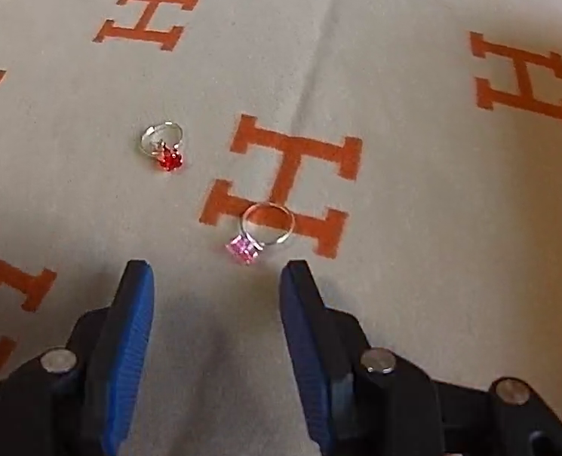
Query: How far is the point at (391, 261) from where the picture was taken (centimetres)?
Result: 13.7 cm
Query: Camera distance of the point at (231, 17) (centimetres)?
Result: 19.1 cm
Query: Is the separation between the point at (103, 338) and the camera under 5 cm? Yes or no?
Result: no
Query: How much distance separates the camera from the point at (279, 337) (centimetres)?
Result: 13.0 cm
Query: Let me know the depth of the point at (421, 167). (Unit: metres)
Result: 0.150 m
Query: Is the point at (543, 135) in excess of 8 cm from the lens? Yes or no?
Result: yes
